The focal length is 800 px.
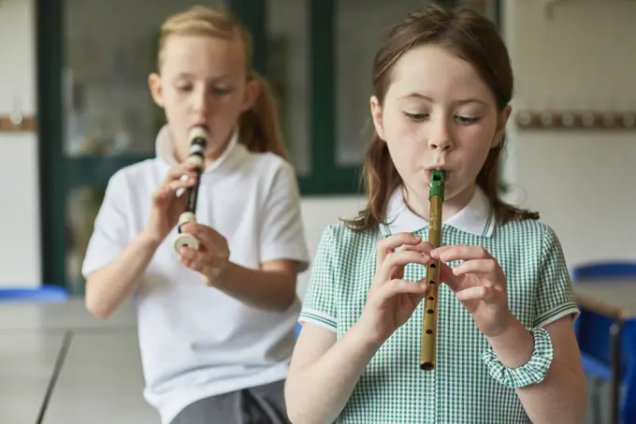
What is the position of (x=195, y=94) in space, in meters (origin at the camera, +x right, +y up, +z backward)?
(-0.20, 0.20, -1.33)

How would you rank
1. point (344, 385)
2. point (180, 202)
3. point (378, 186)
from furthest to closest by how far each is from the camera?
point (180, 202), point (378, 186), point (344, 385)

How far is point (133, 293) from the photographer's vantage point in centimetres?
141

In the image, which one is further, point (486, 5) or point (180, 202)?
point (486, 5)

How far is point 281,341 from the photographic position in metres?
1.37

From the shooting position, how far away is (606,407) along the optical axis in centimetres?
302

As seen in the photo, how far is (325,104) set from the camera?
391cm

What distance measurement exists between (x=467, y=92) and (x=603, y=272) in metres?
2.61

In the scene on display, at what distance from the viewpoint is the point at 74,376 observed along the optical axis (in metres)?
1.62

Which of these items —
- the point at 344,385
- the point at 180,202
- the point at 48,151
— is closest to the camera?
the point at 344,385

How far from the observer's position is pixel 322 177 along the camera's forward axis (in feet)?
13.0

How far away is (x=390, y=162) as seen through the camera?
1090mm

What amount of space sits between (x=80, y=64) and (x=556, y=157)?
234 centimetres

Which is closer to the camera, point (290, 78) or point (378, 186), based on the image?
point (378, 186)

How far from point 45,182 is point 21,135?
0.85 ft

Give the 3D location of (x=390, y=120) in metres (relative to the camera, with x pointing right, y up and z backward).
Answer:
(0.09, 0.11, -0.96)

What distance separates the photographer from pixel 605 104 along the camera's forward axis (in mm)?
3979

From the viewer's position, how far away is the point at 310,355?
0.98m

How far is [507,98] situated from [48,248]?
317 centimetres

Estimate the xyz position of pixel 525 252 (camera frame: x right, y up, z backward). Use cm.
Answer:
(26, -5, -100)

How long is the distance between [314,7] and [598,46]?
55.4 inches

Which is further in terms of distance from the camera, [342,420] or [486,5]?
[486,5]

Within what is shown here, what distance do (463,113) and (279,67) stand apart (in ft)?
10.1
